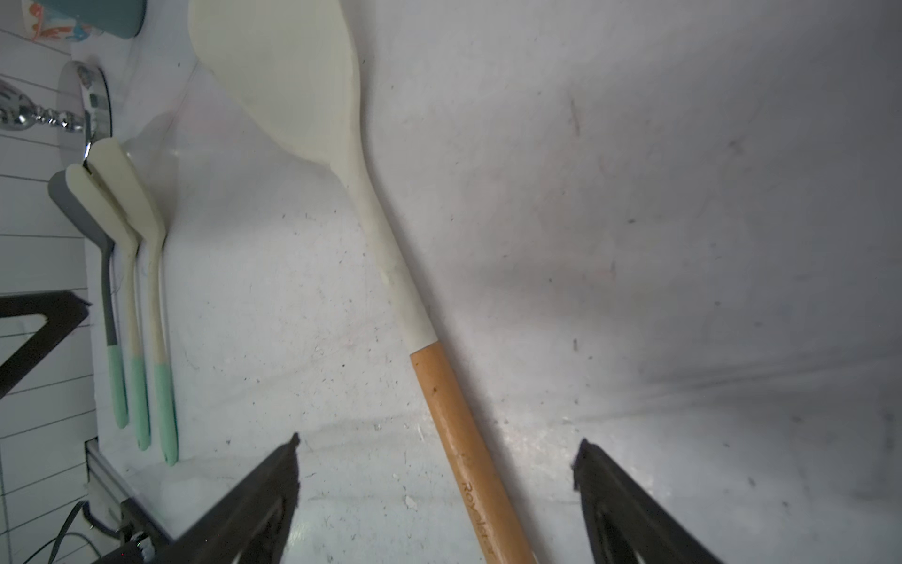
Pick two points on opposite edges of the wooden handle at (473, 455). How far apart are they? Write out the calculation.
True size ≈ 1.8 cm
Edges: (451, 465), (487, 450)
Apparent size = √((487 - 451)² + (465 - 450)²) = 39 px
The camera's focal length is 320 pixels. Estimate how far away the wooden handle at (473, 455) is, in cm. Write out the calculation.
Distance = focal length × true size / apparent size = 320 × 1.8 / 39 = 14.8 cm
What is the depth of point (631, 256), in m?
0.12
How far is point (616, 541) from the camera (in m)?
0.08
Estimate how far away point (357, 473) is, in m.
0.20
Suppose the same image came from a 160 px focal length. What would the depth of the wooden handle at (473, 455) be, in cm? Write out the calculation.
Distance = focal length × true size / apparent size = 160 × 1.8 / 39 = 7.4 cm
